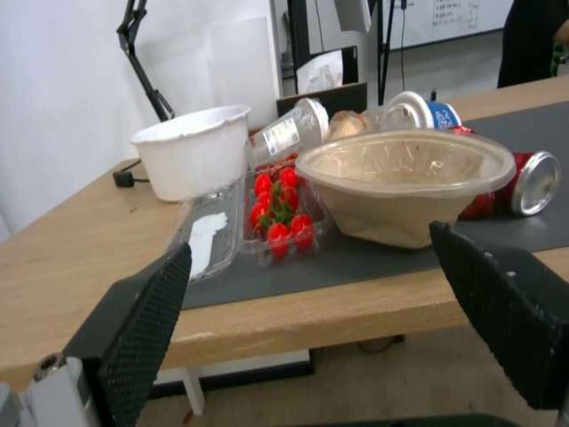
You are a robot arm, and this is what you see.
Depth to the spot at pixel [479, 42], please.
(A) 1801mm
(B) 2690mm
B
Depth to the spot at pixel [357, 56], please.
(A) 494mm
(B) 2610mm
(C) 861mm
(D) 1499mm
B
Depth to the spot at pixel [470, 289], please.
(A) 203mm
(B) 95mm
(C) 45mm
B
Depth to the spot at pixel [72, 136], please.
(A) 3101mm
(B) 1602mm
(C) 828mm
C
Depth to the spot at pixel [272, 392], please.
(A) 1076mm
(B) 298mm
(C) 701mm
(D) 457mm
A
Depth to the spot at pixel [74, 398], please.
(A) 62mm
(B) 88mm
A
